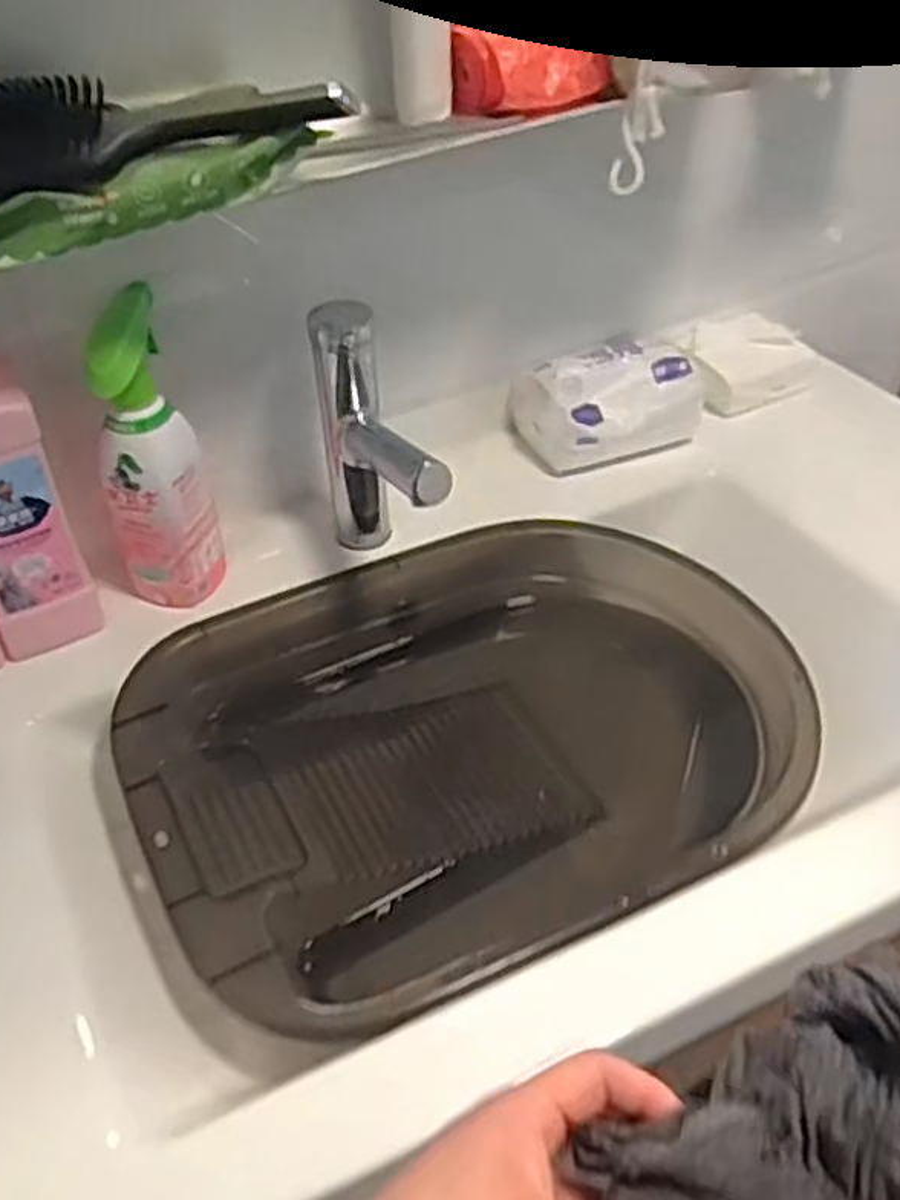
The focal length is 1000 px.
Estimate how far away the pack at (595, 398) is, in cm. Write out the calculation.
Edge pixels: (513, 429), (704, 376)
Physical size ≈ 17.4 cm
Size in pixels = √((704 − 513)² + (429 − 376)²) = 198 px
Distance = focal length × physical size ÷ size in pixels = 1000 × 17.4 ÷ 198 = 87.9 cm
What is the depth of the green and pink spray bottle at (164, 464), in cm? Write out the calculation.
Edge pixels: (113, 296), (194, 607)
Physical size ≈ 23.4 cm
Size in pixels = √((194 − 113)² + (607 − 296)²) = 321 px
Distance = focal length × physical size ÷ size in pixels = 1000 × 23.4 ÷ 321 = 72.9 cm
